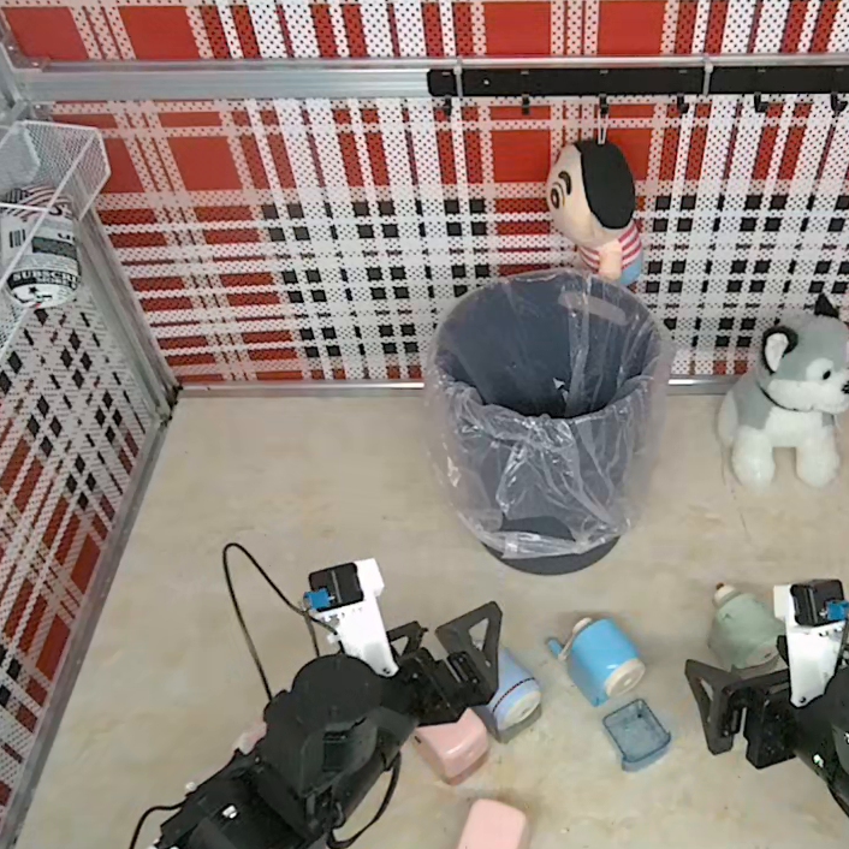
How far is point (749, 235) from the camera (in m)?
1.111
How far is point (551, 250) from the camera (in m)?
1.126
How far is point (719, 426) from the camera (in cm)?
116.5
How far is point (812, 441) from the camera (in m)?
1.096
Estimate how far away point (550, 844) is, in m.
0.845
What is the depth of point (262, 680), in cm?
55.1
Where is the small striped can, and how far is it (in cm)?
(42, 263), 77.9 cm
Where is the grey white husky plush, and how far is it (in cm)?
(793, 402), 102.6 cm
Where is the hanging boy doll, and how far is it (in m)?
(606, 233), 0.946 m
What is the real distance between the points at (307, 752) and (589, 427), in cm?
39.6
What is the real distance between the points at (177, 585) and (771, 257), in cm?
84.0
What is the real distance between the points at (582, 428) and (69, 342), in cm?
66.6
